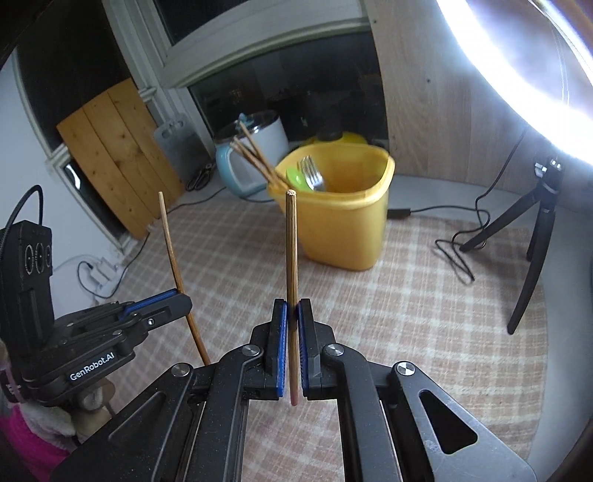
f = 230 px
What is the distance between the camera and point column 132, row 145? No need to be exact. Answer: It's roughly 19 in from the lens.
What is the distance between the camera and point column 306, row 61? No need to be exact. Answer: It's roughly 16 in from the lens.
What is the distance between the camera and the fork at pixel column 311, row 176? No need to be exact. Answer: It's roughly 12 in from the lens.
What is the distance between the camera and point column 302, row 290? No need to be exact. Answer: It's roughly 13 in from the lens.
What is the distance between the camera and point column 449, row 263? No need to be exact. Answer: It's roughly 11 in from the lens.
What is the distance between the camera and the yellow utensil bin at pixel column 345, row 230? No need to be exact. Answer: It's roughly 10 in from the lens.
